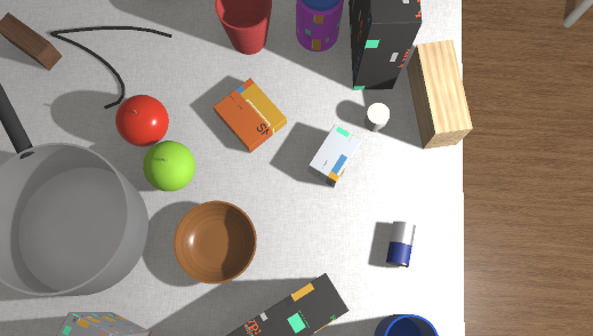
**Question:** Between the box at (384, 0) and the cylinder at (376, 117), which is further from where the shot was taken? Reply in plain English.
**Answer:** Comparing the cylinder at (376, 117) with the box at (384, 0), the object at greater depth is the cylinder.

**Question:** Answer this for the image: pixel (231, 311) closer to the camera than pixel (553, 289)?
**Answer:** Yep

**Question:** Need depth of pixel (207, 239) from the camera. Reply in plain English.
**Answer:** The depth at pixel (207, 239) is 84.7 cm.

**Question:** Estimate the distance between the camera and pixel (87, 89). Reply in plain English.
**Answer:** Pixel (87, 89) has a depth from the camera of 90.7 cm.

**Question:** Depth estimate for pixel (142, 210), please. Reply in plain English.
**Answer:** From where the picture was taken, pixel (142, 210) is about 82.3 cm away.

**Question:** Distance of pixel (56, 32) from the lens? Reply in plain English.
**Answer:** The z-distance from the camera to pixel (56, 32) is 92.5 cm.

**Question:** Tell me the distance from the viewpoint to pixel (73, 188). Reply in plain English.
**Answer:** In this image, the depth of pixel (73, 188) is roughly 86.4 cm.

